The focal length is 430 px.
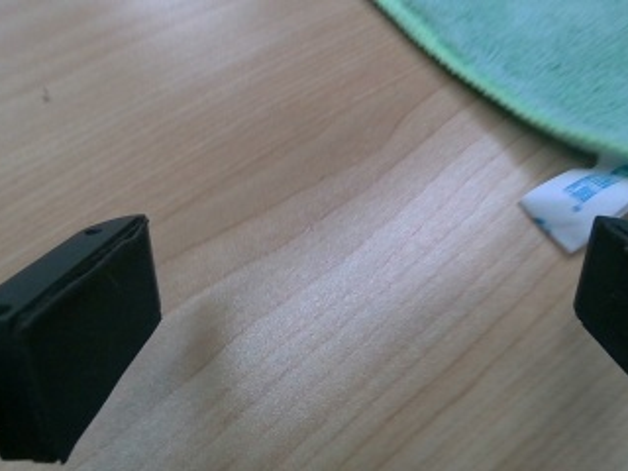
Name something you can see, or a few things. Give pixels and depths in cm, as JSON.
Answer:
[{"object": "small white label", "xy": [589, 197], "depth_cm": 11.2}]

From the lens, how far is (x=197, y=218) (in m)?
0.127

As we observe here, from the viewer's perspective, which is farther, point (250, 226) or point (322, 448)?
point (250, 226)

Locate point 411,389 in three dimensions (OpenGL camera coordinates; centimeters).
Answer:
(2.4, -3.7, -10.2)

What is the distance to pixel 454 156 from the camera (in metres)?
0.130

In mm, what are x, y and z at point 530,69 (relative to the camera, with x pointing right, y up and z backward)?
(75, 57, -142)

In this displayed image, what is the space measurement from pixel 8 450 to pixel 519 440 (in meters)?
0.097

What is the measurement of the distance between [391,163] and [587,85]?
2.96 inches

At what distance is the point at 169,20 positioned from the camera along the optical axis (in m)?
0.166

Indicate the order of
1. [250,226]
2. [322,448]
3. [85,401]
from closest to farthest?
[85,401], [322,448], [250,226]

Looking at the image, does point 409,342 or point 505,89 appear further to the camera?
point 505,89

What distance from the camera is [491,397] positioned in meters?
0.100

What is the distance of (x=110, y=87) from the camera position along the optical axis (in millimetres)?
153

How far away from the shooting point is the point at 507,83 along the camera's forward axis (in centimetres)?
14.0

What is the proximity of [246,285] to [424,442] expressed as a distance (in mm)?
59

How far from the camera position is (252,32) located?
0.523 ft

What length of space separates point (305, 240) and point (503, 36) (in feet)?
0.350

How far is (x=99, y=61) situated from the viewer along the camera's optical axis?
158 millimetres
